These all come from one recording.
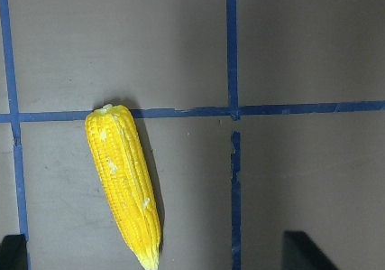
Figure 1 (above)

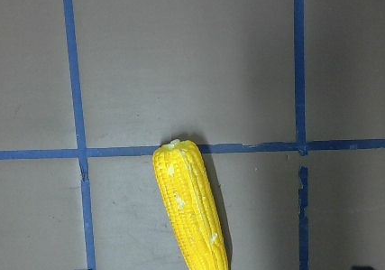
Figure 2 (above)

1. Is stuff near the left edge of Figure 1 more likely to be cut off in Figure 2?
no
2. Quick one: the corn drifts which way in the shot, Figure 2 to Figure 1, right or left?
left
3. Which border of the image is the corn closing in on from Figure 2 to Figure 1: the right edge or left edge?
left edge
